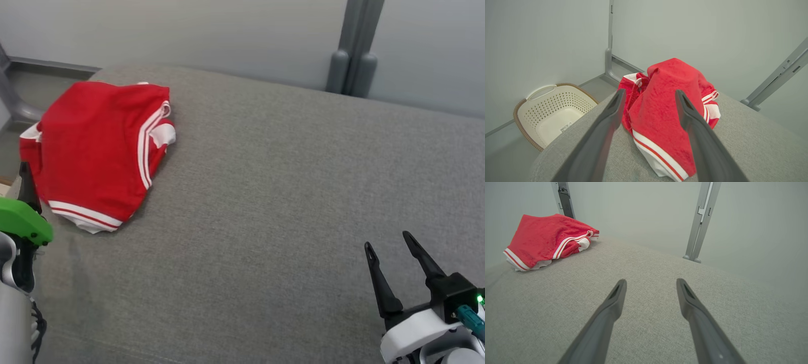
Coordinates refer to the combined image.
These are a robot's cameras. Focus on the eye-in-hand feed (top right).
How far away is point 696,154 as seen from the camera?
6.8 centimetres

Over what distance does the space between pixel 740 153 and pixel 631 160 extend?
0.224 metres

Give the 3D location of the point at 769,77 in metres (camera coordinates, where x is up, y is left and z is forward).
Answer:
(0.044, -0.588, 0.563)

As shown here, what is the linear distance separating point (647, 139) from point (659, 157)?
0.094ft

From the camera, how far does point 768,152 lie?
26.2 cm

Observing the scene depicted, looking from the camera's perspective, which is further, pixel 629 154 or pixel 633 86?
pixel 633 86

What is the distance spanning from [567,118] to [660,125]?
588 millimetres

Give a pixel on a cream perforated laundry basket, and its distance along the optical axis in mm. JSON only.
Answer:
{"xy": [553, 108], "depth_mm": 566}

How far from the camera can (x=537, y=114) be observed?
51.3 cm

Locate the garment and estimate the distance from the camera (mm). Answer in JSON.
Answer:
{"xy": [661, 113], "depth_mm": 191}

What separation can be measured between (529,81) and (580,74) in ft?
0.700

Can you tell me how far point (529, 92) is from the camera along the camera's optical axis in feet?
1.483

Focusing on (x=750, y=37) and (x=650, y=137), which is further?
(x=750, y=37)

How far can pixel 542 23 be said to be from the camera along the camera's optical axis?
37.9 cm

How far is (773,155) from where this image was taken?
26.0 cm

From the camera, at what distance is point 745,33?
536 mm

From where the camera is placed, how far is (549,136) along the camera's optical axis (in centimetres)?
52.2

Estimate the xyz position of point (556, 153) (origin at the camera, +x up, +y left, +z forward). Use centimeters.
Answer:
(-10.8, 14.6, 19.6)

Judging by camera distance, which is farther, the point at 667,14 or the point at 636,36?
the point at 636,36
